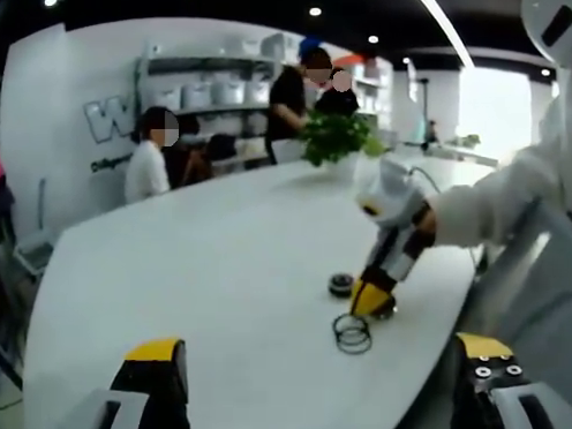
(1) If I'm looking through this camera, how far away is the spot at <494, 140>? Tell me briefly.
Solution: It's about 3342 mm away.
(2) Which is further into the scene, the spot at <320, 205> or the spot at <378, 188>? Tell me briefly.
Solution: My answer is the spot at <320, 205>.
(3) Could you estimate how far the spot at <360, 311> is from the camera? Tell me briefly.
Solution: The spot at <360, 311> sits about 273 mm away.
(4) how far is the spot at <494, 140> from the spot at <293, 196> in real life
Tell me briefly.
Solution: Around 4928 mm, point to point.
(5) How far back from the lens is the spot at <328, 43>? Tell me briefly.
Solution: Depth: 3265 mm.
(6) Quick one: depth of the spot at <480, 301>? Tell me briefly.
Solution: Approximately 271 mm.
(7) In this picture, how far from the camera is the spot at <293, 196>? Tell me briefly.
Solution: Around 842 mm.
